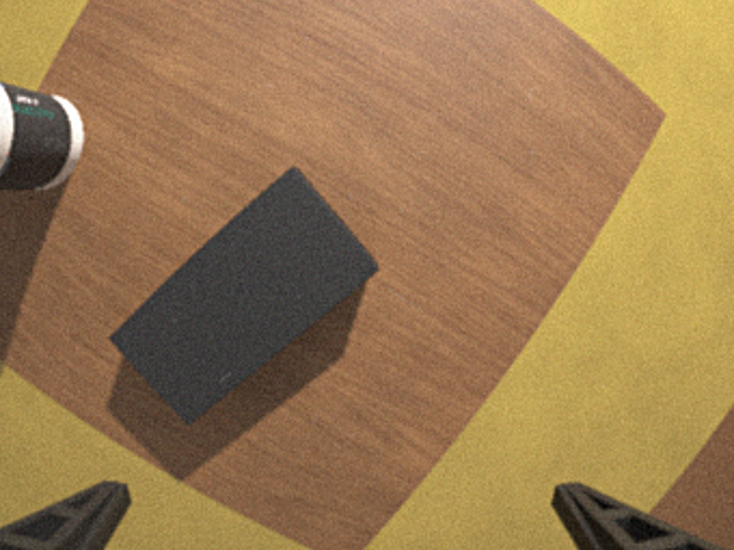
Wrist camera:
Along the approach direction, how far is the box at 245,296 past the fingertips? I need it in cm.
20.3 centimeters
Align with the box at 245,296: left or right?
left
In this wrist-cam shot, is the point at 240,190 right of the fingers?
no
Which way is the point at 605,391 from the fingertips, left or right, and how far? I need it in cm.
right by 20.5 centimeters
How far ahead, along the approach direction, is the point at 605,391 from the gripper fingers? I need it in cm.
24.8 centimeters
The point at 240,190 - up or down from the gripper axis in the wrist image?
up
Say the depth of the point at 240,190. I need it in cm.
30.9 centimeters
